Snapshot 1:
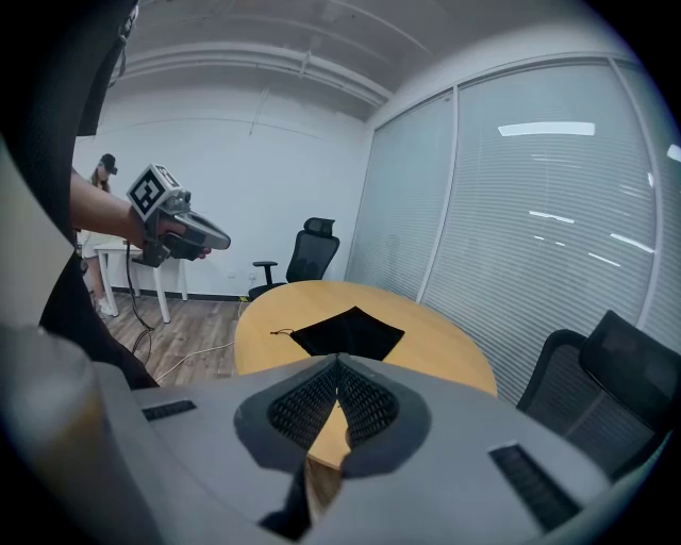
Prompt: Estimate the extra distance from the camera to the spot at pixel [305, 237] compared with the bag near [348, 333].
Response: 985 millimeters.

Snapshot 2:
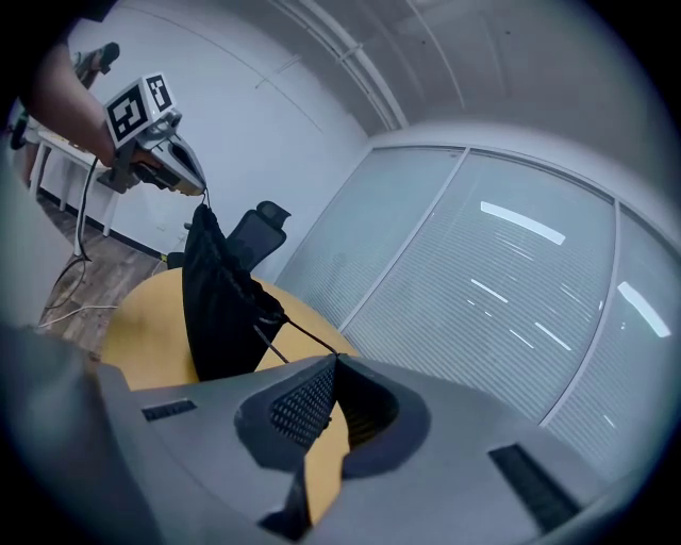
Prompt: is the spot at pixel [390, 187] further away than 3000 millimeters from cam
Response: No.

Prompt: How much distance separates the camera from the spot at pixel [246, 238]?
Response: 1185 millimeters.

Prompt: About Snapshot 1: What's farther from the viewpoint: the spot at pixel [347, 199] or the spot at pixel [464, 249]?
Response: The spot at pixel [347, 199].

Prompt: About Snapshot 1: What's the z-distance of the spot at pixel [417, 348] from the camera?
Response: 487 millimeters.

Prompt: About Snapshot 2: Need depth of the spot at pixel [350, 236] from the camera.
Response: 1218 millimeters.

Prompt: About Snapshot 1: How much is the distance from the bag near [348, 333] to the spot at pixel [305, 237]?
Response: 1183 millimeters.

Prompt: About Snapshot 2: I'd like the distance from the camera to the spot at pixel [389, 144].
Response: 1348 millimeters.

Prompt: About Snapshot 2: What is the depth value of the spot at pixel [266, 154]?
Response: 1193 millimeters.

